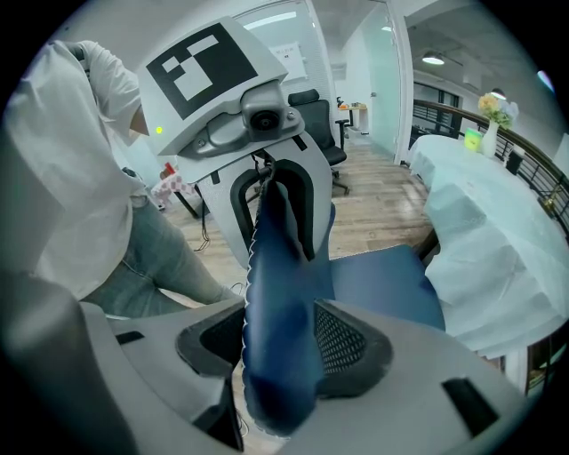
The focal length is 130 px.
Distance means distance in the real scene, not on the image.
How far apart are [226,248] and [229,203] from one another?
1.324 metres

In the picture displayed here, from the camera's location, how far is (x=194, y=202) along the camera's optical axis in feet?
7.365

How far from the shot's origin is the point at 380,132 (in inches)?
65.87

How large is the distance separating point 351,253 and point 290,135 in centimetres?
97.8

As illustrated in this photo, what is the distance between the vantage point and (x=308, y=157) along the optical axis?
0.097m

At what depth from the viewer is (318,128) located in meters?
1.228

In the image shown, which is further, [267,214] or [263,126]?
[267,214]

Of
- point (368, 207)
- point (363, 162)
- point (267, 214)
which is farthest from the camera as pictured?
point (363, 162)

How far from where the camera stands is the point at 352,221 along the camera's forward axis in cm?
110.2

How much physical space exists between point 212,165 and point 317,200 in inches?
3.45

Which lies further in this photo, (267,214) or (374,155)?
(374,155)

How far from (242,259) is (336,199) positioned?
55.63 inches

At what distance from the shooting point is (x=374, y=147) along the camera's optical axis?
2039mm

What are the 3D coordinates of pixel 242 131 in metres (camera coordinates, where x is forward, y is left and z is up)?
(0.078, 0.029, 0.071)

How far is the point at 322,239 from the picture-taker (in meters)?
0.120

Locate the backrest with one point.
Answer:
(284, 283)

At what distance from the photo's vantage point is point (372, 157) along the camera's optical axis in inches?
70.59

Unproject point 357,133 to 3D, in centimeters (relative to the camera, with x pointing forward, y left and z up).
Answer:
(219.0, -151.2, 203.3)
